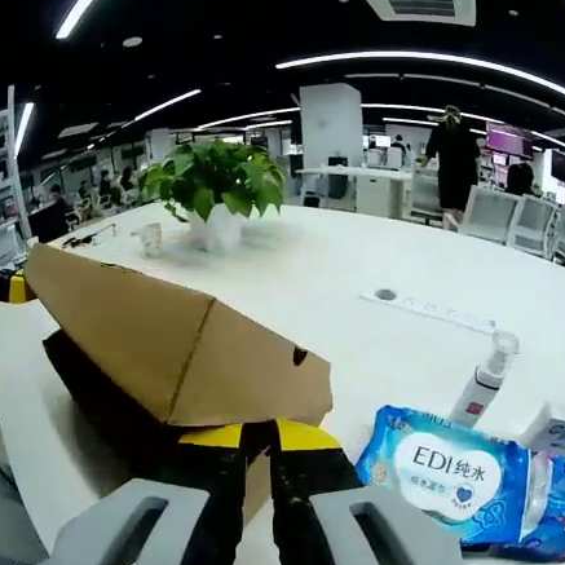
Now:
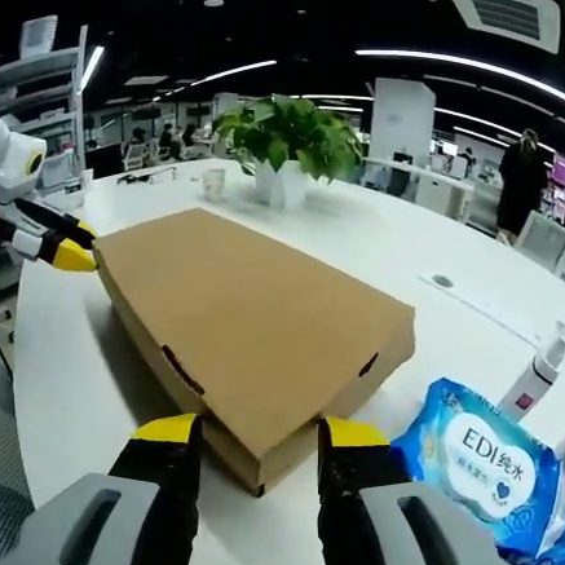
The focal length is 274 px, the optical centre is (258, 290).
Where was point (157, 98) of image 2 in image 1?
[91, 146]
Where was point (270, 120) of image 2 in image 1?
[191, 170]
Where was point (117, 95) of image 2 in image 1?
[52, 148]
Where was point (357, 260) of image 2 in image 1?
[297, 294]
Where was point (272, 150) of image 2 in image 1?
[197, 200]
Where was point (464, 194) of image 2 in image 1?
[404, 184]
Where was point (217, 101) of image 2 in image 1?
[150, 139]
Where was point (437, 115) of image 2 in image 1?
[365, 111]
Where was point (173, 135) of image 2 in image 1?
[112, 181]
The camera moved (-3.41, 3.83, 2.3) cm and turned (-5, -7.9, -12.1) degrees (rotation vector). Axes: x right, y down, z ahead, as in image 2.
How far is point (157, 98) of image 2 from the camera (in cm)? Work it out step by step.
In image 1: (91, 146)
Lens distortion: too large to triangulate
Estimated depth ≈ 504.5 cm
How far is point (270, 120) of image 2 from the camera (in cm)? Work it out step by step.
In image 1: (191, 170)
Lens distortion: too large to triangulate
Estimated depth ≈ 52.0 cm
